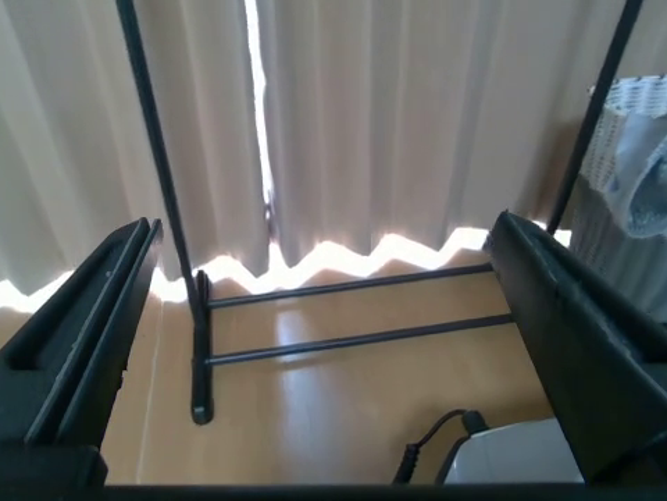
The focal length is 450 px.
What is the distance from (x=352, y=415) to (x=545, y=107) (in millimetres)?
735

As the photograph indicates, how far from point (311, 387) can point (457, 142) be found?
0.58m

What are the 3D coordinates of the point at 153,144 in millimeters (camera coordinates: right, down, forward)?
(-273, -161, 662)

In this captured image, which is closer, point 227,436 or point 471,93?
point 227,436

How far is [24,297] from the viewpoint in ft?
3.32

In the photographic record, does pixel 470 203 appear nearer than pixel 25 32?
No

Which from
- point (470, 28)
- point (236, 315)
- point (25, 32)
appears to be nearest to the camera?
point (25, 32)

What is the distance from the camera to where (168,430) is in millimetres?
795

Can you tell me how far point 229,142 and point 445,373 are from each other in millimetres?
617

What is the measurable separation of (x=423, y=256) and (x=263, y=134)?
0.51m

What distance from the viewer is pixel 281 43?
77.9 centimetres

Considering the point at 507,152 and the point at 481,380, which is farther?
the point at 507,152

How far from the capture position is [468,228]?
118.3cm

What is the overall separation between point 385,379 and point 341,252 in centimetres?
34.9

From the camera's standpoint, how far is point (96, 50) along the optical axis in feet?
2.45

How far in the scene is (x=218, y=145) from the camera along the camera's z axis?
899 mm

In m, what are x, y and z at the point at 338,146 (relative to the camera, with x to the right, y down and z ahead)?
(0.007, -0.217, 0.952)

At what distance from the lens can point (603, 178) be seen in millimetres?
792

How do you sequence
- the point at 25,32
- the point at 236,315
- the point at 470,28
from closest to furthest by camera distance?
the point at 25,32
the point at 470,28
the point at 236,315

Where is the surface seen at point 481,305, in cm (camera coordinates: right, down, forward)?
(32.3, 12.1, 104.0)

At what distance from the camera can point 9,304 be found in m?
1.01

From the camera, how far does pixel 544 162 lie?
1.06 metres

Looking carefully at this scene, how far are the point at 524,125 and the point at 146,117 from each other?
0.77 meters
